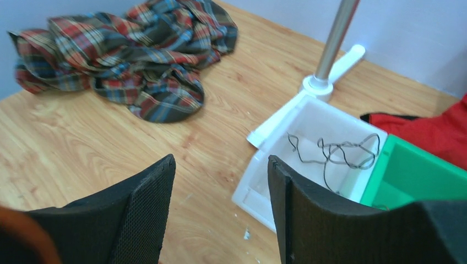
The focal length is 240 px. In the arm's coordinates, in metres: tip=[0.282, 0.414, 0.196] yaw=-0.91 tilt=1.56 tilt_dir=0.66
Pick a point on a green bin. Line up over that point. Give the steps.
Green bin: pixel (412, 176)
Where the gripper would land: (220, 242)
Gap right in the picture ≈ 0.252 m
Gap up in the picture ≈ 0.074 m
Picture right, in the arm's axes = (cos(yaw), sin(yaw)) = (cos(-0.91), sin(-0.91)) = (0.614, -0.790)
Picture up, in the arm's axes = (-sin(yaw), cos(yaw)) = (0.790, 0.614)
Move = gap right × picture right + gap up × picture up = 0.252 × (0.614, -0.790) + 0.074 × (0.790, 0.614) = (0.213, -0.154) m
Target = tip + move = (0.282, 0.414) + (0.213, -0.154) = (0.495, 0.260) m
Length of the move = √(0.213² + (-0.154)²) = 0.263 m
Lined up before the move (within 0.02 m)? 0.263 ≥ 0.02, so no
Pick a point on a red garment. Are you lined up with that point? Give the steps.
Red garment: pixel (436, 133)
Where the gripper would land: (220, 242)
Gap right in the picture ≈ 0.324 m
Gap up in the picture ≈ 0.146 m
Picture right, in the arm's axes = (cos(yaw), sin(yaw)) = (cos(-0.91), sin(-0.91)) = (0.614, -0.790)
Picture up, in the arm's axes = (-sin(yaw), cos(yaw)) = (0.790, 0.614)
Move = gap right × picture right + gap up × picture up = 0.324 × (0.614, -0.790) + 0.146 × (0.790, 0.614) = (0.314, -0.166) m
Target = tip + move = (0.282, 0.414) + (0.314, -0.166) = (0.596, 0.248) m
Length of the move = √(0.314² + (-0.166)²) = 0.355 m
Lined up (within 0.02 m)? 0.355 ≥ 0.02, so no
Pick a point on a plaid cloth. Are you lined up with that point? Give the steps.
Plaid cloth: pixel (135, 57)
Where the gripper would land: (220, 242)
Gap right in the picture ≈ -0.153 m
Gap up in the picture ≈ 0.267 m
Picture right, in the arm's axes = (cos(yaw), sin(yaw)) = (cos(-0.91), sin(-0.91)) = (0.614, -0.790)
Picture up, in the arm's axes = (-sin(yaw), cos(yaw)) = (0.790, 0.614)
Move = gap right × picture right + gap up × picture up = -0.153 × (0.614, -0.790) + 0.267 × (0.790, 0.614) = (0.117, 0.285) m
Target = tip + move = (0.282, 0.414) + (0.117, 0.285) = (0.399, 0.699) m
Length of the move = √(0.117² + 0.285²) = 0.308 m
Lined up (within 0.02 m)? 0.308 ≥ 0.02, so no
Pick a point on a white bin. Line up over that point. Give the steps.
White bin: pixel (315, 121)
Where the gripper would land: (220, 242)
Gap right in the picture ≈ 0.135 m
Gap up in the picture ≈ 0.156 m
Picture right, in the arm's axes = (cos(yaw), sin(yaw)) = (cos(-0.91), sin(-0.91)) = (0.614, -0.790)
Picture up, in the arm's axes = (-sin(yaw), cos(yaw)) = (0.790, 0.614)
Move = gap right × picture right + gap up × picture up = 0.135 × (0.614, -0.790) + 0.156 × (0.790, 0.614) = (0.206, -0.011) m
Target = tip + move = (0.282, 0.414) + (0.206, -0.011) = (0.488, 0.403) m
Length of the move = √(0.206² + (-0.011)²) = 0.206 m
Lined up before the move (within 0.02 m)? 0.206 ≥ 0.02, so no
